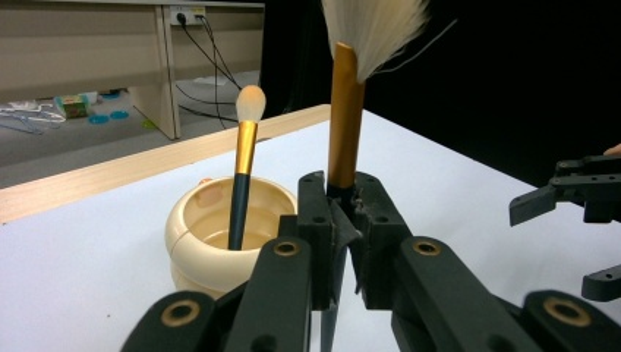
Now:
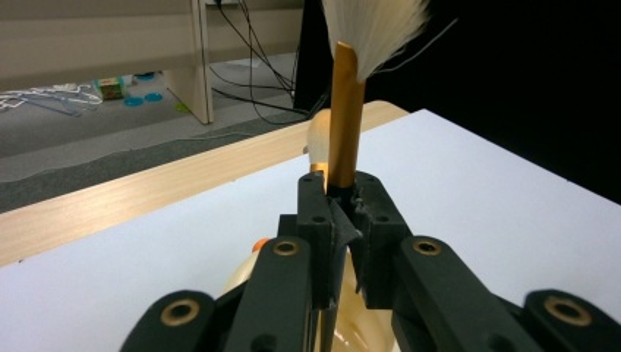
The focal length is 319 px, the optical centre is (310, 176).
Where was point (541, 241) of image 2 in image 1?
[443, 201]
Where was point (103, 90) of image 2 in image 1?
[66, 108]
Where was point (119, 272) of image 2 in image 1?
[93, 228]
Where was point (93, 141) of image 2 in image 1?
[56, 158]
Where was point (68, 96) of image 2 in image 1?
[28, 115]
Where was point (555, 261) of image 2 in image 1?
[452, 214]
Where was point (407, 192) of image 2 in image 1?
hidden
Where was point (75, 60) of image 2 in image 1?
[38, 77]
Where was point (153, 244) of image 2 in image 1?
[122, 209]
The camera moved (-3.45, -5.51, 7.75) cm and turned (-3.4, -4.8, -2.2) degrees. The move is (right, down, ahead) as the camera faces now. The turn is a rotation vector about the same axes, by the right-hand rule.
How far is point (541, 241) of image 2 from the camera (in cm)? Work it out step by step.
Match in image 1: (443, 201)
Lens distortion: small
Without the rotation = (443, 201) rotated by (3.4, 4.8, 2.2) degrees = (474, 188)
Shift in x = 474 − 541 = -67 px
Pixels from centre = 474 − 310 = 164 px
Depth = (focal length × move right − pixels from centre × move ahead) ÷ shift = (319 × (-3.45) − 164 × 7.75) ÷ (-67) = (-1100.55 − 1271) ÷ (-67) = -2371.55 ÷ (-67) = 35.4 cm
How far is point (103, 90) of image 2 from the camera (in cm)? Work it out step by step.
Match in image 1: (66, 108)
Lens distortion: small
Without the rotation = (66, 108) rotated by (3.4, 4.8, 2.2) degrees = (106, 84)
Shift in y = 84 − 90 = -6 px, too small to triangulate
Depth by eye ≈ 178.6 cm
